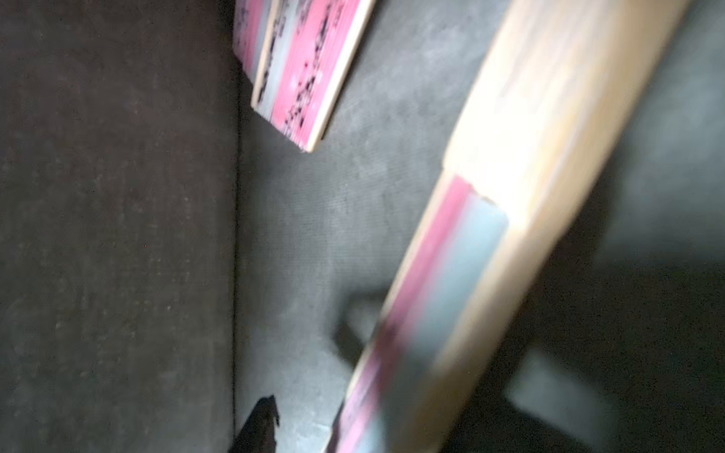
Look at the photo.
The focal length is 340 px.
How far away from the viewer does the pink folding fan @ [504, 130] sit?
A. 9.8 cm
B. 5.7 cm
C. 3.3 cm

B

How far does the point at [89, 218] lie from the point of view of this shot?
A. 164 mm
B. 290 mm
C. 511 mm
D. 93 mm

D

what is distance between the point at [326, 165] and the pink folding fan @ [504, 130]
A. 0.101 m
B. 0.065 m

B

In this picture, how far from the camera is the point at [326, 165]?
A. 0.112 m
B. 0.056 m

A

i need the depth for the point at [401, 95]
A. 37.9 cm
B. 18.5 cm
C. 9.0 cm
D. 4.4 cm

C

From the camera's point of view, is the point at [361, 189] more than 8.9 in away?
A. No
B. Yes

A

